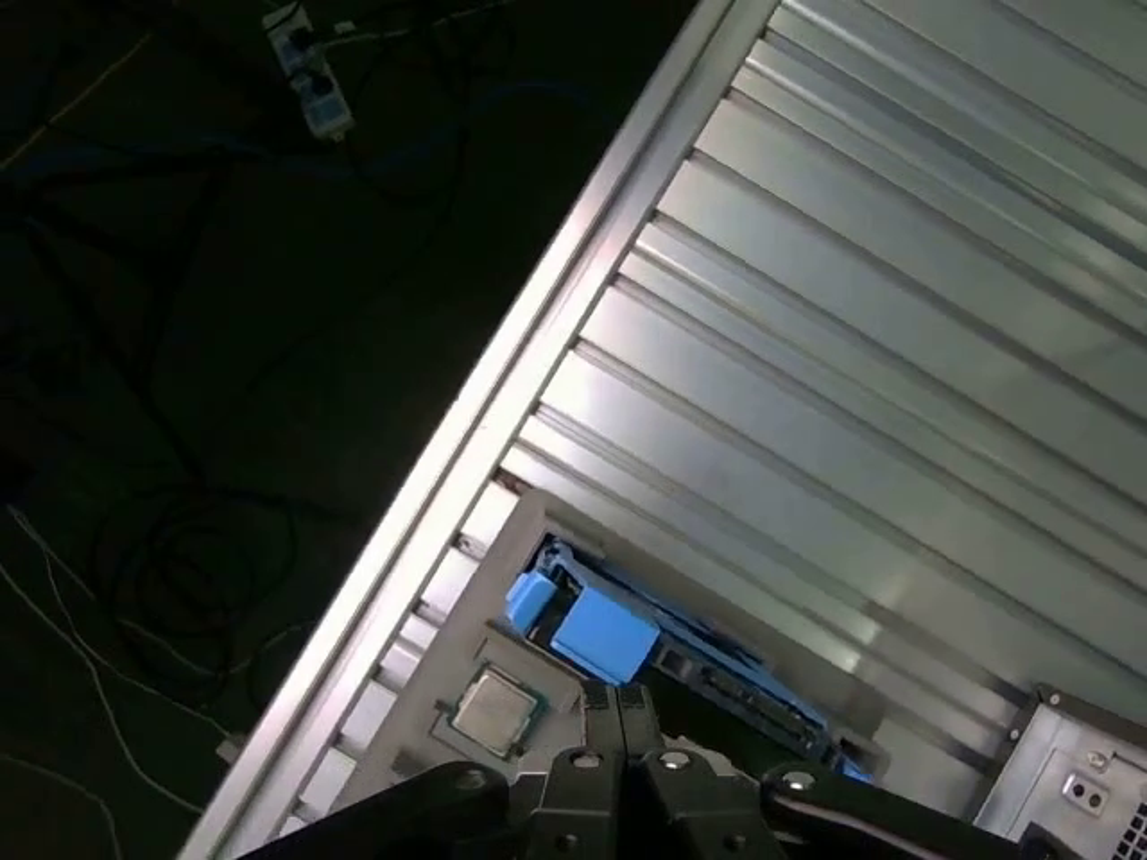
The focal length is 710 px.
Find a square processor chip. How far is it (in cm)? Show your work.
Pixel: (493, 708)
Edges: (466, 692), (526, 732)
Size in pixels = sqrt((526 - 466)**2 + (732 - 692)**2) = 72 px
Physical size ~ 3.5 cm
Distance = focal length * physical size / size in pixels = 710 * 3.5 / 72 = 34.5 cm
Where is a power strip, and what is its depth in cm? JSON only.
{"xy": [307, 81], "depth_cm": 119.5}
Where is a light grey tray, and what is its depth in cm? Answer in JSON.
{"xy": [470, 611], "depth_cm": 35.8}
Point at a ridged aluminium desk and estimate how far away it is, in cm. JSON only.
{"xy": [861, 359], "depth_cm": 37.6}
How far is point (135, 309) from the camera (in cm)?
119.3
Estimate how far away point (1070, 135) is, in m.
0.385
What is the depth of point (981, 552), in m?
0.373
